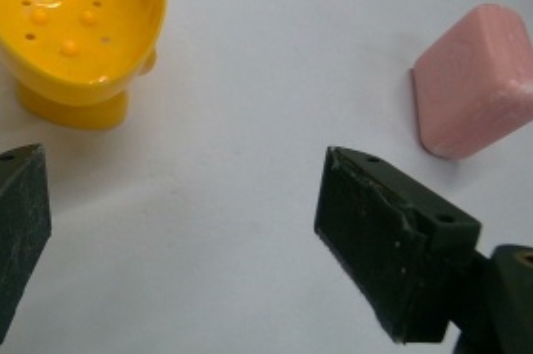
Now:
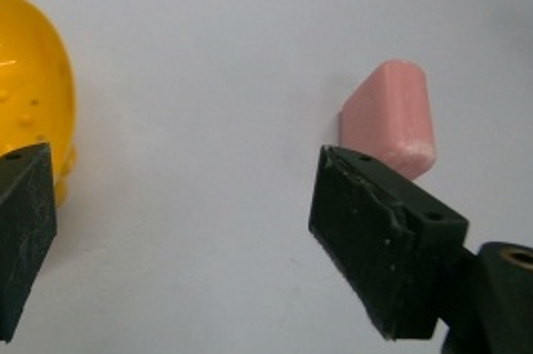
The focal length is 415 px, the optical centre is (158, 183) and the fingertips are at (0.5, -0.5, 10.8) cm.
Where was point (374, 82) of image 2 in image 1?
[464, 27]
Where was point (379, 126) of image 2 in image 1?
[481, 67]
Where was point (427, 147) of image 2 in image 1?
out of view
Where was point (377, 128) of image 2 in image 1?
[478, 69]
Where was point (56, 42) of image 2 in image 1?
out of view
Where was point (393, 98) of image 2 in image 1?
[494, 39]
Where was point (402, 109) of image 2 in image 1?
[507, 49]
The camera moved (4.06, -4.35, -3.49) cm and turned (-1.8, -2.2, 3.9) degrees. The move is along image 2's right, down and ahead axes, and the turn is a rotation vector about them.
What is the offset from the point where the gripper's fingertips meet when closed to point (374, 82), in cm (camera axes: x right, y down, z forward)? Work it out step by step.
Match in image 1: (464, 27)
Lens distortion: small
With the camera's turn undone = (464, 27) rotated by (1.8, 2.2, -3.9) degrees = (481, -15)
Parallax in x = 481 − 374 = 107 px
Pixels from centre = 481 − 158 = 323 px
Depth = (focal length × move right − pixels from centre × move ahead) ÷ parallax = (415 × 4.06 − 323 × (-3.49)) ÷ 107 = (1684.9 − (-1127.27)) ÷ 107 = 2812.17 ÷ 107 = 26.3 cm
Right of the camera = (x − centre x) × depth ÷ focal length = (374 − 158) × 26.3 ÷ 415 = 13.7 cm
Down from the camera = (y − centre y) × depth ÷ focal length = (82 − 183) × 26.3 ÷ 415 = -6.4 cm
Offset = (right, down, depth) − fingertips = (13.7, -6.4, 26.3) − (0.5, -0.5, 10.8) = (13.2, -5.9, 15.5) cm
Between the fingers? no
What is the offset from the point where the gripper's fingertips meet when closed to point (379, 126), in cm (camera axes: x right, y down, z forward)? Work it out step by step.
Match in image 1: (481, 67)
Lens distortion: small
With the camera's turn undone = (481, 67) rotated by (1.8, 2.2, -3.9) degrees = (501, 26)
Parallax in x = 501 − 379 = 122 px
Pixels from centre = 501 − 158 = 343 px
Depth = (focal length × move right − pixels from centre × move ahead) ÷ parallax = (415 × 4.06 − 343 × (-3.49)) ÷ 122 = (1684.9 − (-1197.07)) ÷ 122 = 2881.97 ÷ 122 = 23.6 cm
Right of the camera = (x − centre x) × depth ÷ focal length = (379 − 158) × 23.6 ÷ 415 = 12.6 cm
Down from the camera = (y − centre y) × depth ÷ focal length = (126 − 183) × 23.6 ÷ 415 = -3.2 cm
Offset = (right, down, depth) − fingertips = (12.6, -3.2, 23.6) − (0.5, -0.5, 10.8) = (12.1, -2.7, 12.8) cm
Between the fingers? no
